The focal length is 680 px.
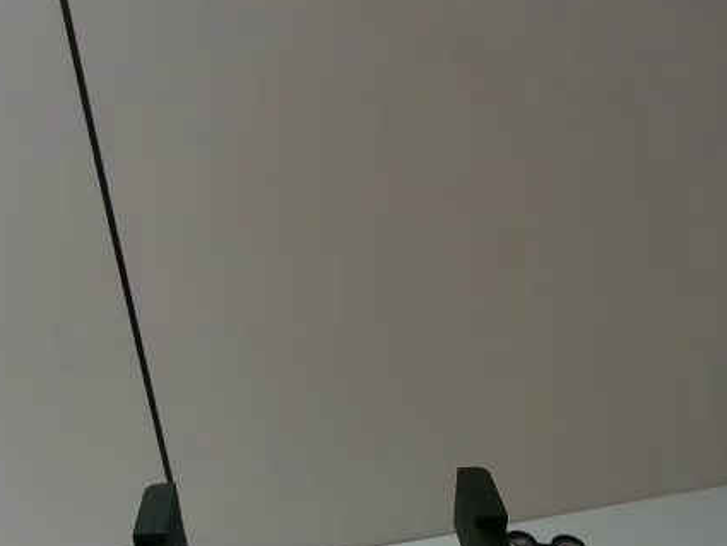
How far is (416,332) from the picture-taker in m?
0.45

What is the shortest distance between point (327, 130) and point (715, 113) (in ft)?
0.81

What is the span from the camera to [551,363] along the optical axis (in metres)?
0.47

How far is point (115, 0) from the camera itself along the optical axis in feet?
1.21

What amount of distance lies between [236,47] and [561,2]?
19.2cm

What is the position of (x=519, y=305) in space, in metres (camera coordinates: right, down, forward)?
(0.101, 0.022, 0.454)

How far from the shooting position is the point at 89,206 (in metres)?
0.39

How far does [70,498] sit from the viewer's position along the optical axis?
43.3 centimetres

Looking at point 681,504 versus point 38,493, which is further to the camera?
point 681,504

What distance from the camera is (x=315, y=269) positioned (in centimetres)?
42.4

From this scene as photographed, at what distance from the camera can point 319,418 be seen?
449 mm

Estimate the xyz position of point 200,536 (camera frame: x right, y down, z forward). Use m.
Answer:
(-0.114, 0.185, 0.456)

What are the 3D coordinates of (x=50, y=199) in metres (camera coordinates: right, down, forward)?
(-0.186, -0.044, 0.386)

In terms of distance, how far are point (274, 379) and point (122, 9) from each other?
0.24 m

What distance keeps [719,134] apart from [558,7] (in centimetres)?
13.5

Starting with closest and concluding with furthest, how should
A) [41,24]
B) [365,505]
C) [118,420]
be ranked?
[41,24] < [118,420] < [365,505]

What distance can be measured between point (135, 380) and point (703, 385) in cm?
39.3

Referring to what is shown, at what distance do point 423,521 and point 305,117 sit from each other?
0.963 feet

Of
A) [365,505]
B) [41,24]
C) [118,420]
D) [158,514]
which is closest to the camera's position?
[158,514]

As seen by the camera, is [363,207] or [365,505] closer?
[363,207]

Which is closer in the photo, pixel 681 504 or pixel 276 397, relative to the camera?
pixel 276 397

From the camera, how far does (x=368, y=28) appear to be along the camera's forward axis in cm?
39.5

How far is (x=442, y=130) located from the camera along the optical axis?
417 millimetres
